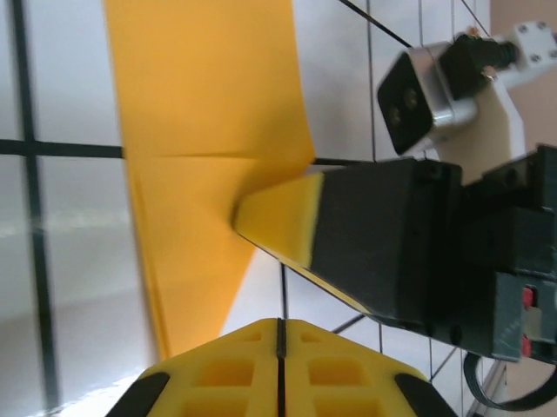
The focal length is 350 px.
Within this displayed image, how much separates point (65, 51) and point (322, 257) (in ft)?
0.33

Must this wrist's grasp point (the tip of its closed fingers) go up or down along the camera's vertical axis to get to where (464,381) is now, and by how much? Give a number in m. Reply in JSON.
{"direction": "down", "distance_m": 0.170}

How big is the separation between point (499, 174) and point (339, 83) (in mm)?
115

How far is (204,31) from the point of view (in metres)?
0.13

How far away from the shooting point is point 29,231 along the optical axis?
9.2cm

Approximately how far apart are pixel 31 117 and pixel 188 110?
0.167ft

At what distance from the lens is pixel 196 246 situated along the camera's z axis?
0.13 metres

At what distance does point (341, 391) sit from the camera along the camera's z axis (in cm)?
5.9

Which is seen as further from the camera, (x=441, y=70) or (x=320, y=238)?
(x=441, y=70)

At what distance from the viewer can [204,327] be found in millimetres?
134

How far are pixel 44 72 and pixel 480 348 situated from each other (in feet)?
0.48

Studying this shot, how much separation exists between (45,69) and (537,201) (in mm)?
148

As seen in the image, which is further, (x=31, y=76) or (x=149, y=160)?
(x=149, y=160)

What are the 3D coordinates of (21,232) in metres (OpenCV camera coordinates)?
(-0.068, 0.006, 0.091)

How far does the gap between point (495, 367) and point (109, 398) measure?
2.013ft

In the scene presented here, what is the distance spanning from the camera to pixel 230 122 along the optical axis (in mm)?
144

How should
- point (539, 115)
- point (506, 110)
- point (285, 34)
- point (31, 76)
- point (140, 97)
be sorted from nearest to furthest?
1. point (31, 76)
2. point (140, 97)
3. point (506, 110)
4. point (285, 34)
5. point (539, 115)

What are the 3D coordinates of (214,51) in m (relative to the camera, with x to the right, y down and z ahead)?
(-0.025, -0.064, 0.138)

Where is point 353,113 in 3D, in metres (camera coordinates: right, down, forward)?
(0.049, -0.062, 0.219)

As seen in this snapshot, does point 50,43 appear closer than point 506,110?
Yes

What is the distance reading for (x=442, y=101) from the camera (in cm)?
14.9

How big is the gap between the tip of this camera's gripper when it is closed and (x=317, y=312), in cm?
9.9

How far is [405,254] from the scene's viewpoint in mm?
121

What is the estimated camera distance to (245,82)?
0.15m

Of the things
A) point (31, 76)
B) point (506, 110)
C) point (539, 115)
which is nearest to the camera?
point (31, 76)

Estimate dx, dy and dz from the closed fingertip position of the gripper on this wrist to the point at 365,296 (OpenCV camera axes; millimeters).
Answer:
(28, -5, 22)

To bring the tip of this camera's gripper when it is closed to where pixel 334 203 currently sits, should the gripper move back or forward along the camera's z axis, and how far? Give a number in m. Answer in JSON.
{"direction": "forward", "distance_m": 0.028}
